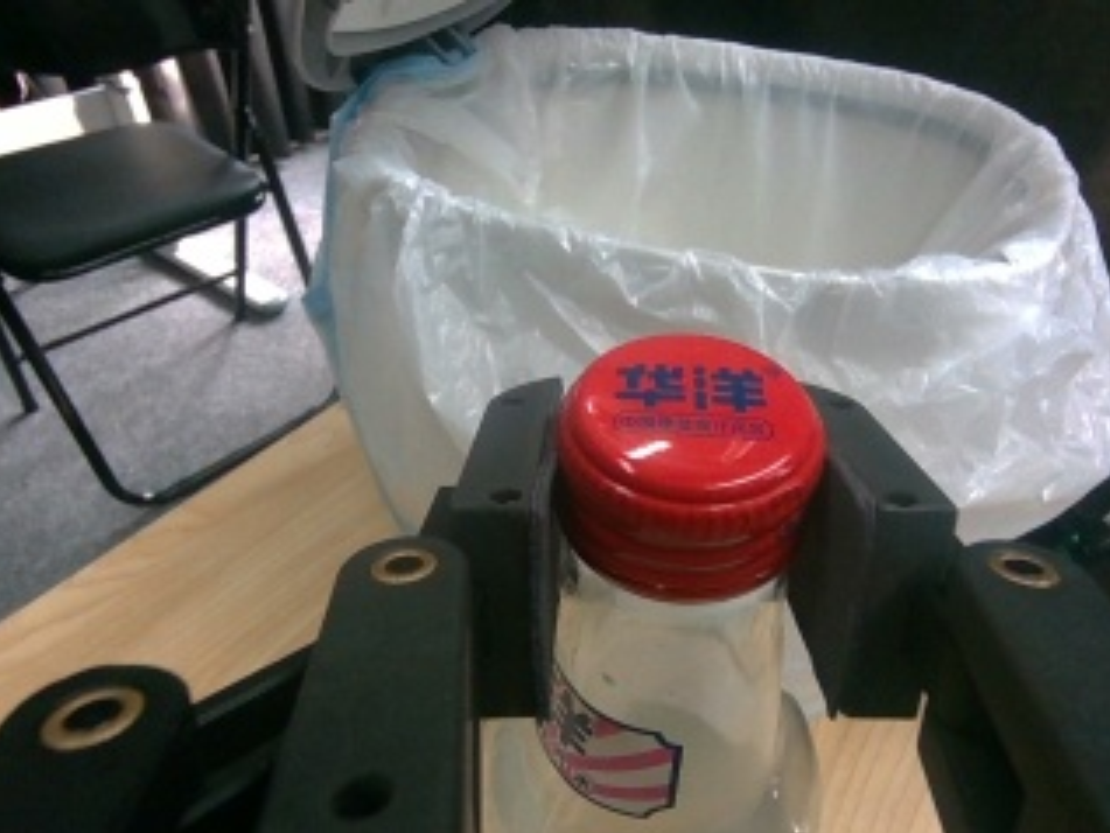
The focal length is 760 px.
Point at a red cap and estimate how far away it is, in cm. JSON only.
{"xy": [688, 425], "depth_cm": 8.9}
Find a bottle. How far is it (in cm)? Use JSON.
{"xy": [667, 754], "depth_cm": 9.5}
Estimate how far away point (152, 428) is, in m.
1.34
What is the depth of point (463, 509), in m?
0.08
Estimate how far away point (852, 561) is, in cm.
7.9
